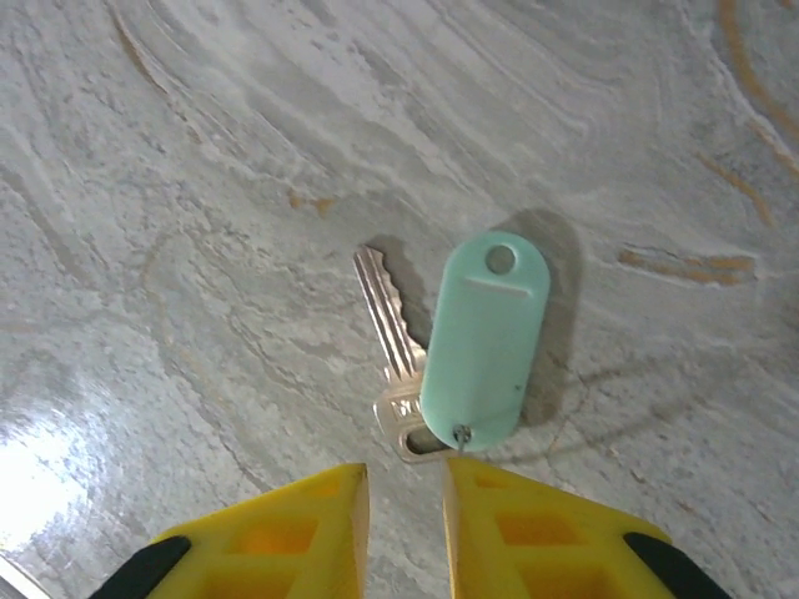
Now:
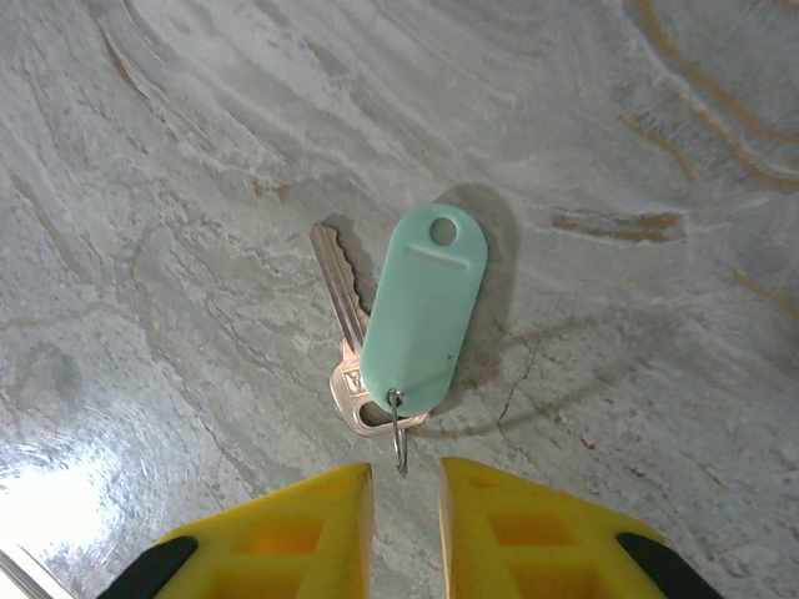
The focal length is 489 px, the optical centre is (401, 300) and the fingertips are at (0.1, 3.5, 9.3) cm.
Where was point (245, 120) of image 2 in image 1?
[281, 125]
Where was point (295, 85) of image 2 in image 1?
[341, 92]
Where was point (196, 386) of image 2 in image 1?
[215, 403]
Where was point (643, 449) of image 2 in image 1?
[694, 485]
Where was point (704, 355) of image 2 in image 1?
[764, 397]
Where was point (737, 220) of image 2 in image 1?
out of view
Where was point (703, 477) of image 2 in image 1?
[752, 514]
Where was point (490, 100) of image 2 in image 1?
[559, 126]
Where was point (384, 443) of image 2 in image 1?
[424, 470]
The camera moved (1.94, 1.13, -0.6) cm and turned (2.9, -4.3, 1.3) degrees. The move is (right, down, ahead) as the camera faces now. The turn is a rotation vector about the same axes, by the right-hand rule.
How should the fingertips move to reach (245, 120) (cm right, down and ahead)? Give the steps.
In image 1: (281, 125)
Lens distortion: small
With the camera's turn undone = (281, 125) rotated by (-2.9, 4.3, -1.3) degrees = (317, 157)
Parallax in x = 317 − 245 = 72 px
Pixels from centre = 317 − 401 = -84 px
Depth = (focal length × move right − pixels from centre × move ahead) ÷ parallax = (489 × 1.94 − (-84) × (-0.6)) ÷ 72 = (948.66 − 50.4) ÷ 72 = 898.26 ÷ 72 = 12.5 cm
Right of the camera = (x − centre x) × depth ÷ focal length = (245 − 401) × 12.5 ÷ 489 = -4.0 cm
Down from the camera = (y − centre y) × depth ÷ focal length = (120 − 300) × 12.5 ÷ 489 = -4.6 cm
From the fingertips = (right, down, depth) − fingertips = (-4.0, -4.6, 12.5) − (0.1, 3.5, 9.3) = (-4.1, -8.1, 3.2) cm
Would the fingertips close on that exact spot? no
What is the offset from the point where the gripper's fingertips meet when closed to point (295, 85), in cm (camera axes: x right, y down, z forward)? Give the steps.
In image 1: (341, 92)
Lens distortion: small
With the camera's turn undone = (341, 92) rotated by (-2.9, 4.3, -1.3) degrees = (375, 123)
Parallax in x = 375 − 295 = 80 px
Pixels from centre = 375 − 401 = -26 px
Depth = (focal length × move right − pixels from centre × move ahead) ÷ parallax = (489 × 1.94 − (-26) × (-0.6)) ÷ 80 = (948.66 − 15.6) ÷ 80 = 933.06 ÷ 80 = 11.7 cm
Right of the camera = (x − centre x) × depth ÷ focal length = (295 − 401) × 11.7 ÷ 489 = -2.5 cm
Down from the camera = (y − centre y) × depth ÷ focal length = (85 − 300) × 11.7 ÷ 489 = -5.1 cm
From the fingertips = (right, down, depth) − fingertips = (-2.5, -5.1, 11.7) − (0.1, 3.5, 9.3) = (-2.6, -8.6, 2.4) cm
Would the fingertips close on that exact spot? no
